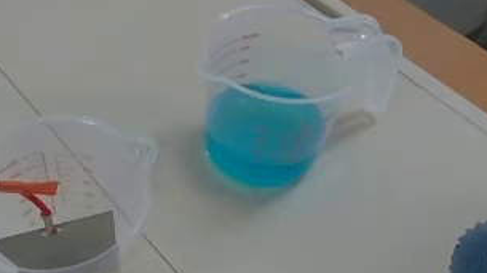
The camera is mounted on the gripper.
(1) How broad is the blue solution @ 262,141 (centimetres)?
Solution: 7.1 cm
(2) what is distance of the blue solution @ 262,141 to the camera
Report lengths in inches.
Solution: 14.9 in
